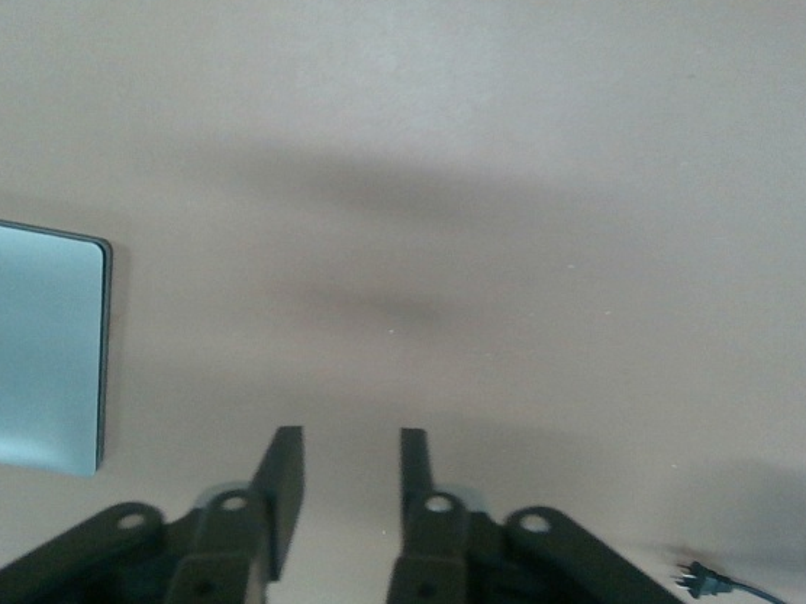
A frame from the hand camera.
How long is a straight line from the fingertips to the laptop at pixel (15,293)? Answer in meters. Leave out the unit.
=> 0.392
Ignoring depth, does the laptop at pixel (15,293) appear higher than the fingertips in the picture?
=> yes
